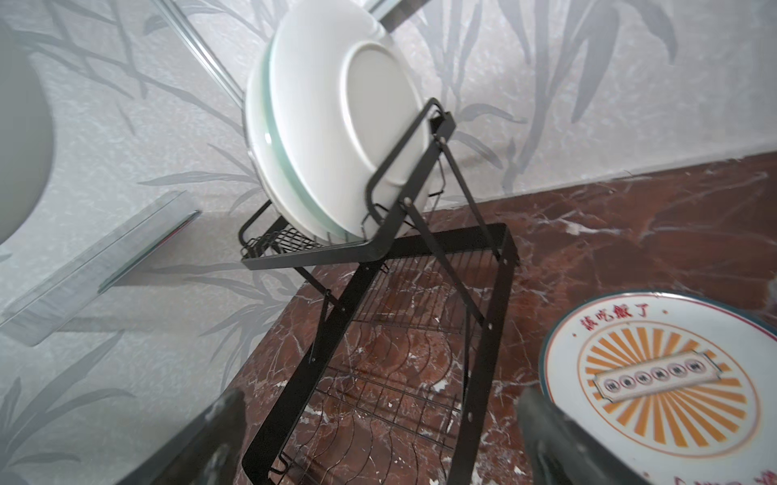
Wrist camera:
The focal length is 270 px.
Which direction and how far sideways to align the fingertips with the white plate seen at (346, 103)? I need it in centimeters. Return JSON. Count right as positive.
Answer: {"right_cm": -2.6}
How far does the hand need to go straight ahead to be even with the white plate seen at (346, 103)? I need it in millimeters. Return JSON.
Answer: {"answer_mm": 159}
